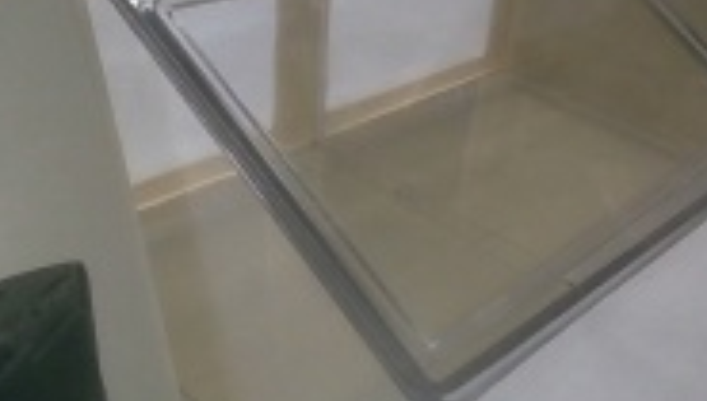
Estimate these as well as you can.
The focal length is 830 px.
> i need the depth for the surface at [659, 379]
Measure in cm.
It's roughly 23.3 centimetres from the lens.
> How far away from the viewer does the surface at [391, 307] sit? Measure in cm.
Close to 11.8 centimetres.
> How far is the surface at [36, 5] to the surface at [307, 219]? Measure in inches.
About 2.5 inches apart.
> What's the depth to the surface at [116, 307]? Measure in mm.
That's 165 millimetres.
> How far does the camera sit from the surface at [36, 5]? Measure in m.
I'd say 0.145 metres.
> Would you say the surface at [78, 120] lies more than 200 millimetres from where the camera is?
no
